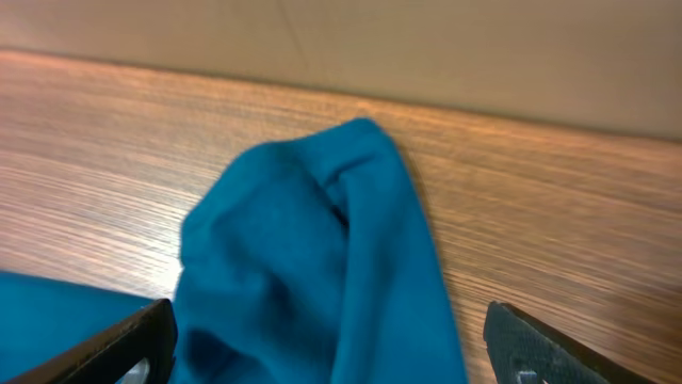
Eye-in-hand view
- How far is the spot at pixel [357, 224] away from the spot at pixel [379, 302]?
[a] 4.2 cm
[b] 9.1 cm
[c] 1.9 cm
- [a] 4.2 cm
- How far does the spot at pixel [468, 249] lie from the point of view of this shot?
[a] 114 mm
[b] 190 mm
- [b] 190 mm
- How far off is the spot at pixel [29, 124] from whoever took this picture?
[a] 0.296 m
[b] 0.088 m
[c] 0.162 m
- [a] 0.296 m
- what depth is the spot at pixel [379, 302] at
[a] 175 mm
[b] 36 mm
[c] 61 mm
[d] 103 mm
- [a] 175 mm
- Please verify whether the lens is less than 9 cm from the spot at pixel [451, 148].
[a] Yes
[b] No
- [b] No
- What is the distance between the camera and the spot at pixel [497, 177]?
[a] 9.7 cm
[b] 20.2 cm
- [b] 20.2 cm
